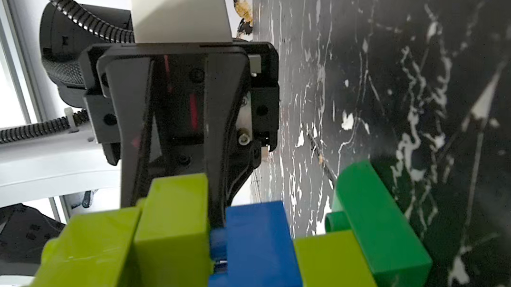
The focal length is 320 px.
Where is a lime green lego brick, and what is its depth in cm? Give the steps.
Position in the image: (174, 228)
Edges: (135, 251), (209, 247)
Span in the image = √((209 - 135)² + (251 - 247)²) = 74 px
Physical span ≈ 1.8 cm
Depth = focal length × physical span / span in the image = 320 × 1.8 / 74 = 7.8 cm
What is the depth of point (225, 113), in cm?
13.9
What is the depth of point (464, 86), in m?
0.061
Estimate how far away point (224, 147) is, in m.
0.136
